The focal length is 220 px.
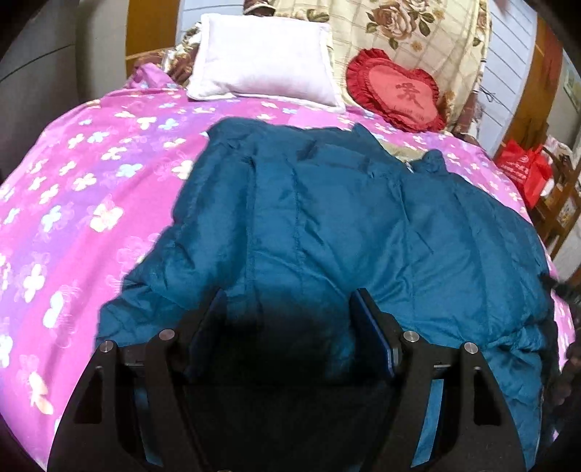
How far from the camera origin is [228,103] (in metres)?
0.410

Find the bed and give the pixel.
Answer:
[91, 182]

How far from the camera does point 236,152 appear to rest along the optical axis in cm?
15.7

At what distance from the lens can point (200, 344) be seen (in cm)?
7.2

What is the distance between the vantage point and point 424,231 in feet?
0.393

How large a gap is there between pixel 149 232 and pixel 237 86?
0.446m

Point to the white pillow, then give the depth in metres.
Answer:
(265, 58), 0.436 metres

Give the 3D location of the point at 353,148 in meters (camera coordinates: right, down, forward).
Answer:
(0.084, -0.114, 0.261)

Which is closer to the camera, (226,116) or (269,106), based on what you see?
(226,116)

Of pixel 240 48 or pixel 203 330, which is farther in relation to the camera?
pixel 240 48

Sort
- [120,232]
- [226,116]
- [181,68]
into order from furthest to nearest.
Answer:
[181,68] > [226,116] > [120,232]

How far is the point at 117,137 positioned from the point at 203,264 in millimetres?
343

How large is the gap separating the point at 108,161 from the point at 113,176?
0.177ft

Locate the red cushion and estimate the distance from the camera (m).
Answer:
(396, 91), 0.615 m

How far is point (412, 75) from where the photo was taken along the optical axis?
61.4 cm

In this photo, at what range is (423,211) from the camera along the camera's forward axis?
128mm

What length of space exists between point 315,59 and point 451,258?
0.639m

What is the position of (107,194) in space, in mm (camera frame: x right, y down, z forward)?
(-201, -49, 187)

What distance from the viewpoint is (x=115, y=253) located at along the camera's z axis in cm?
14.6

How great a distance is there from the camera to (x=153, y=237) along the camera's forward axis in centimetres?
16.6

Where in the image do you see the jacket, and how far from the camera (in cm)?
(327, 218), 12.0 cm
